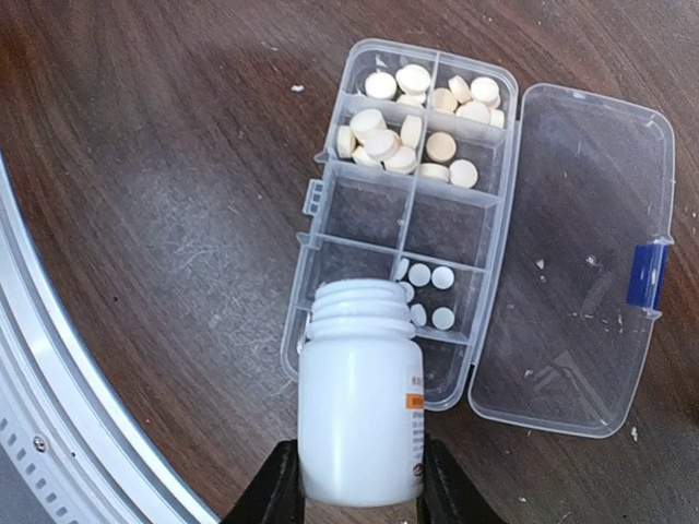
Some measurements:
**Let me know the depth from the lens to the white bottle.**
around 8.0 cm

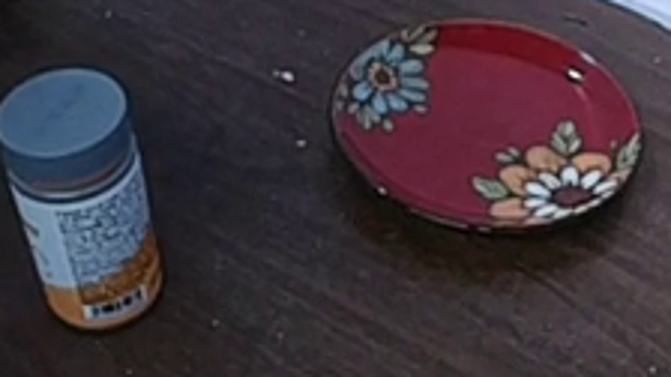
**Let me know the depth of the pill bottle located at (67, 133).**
around 37.4 cm

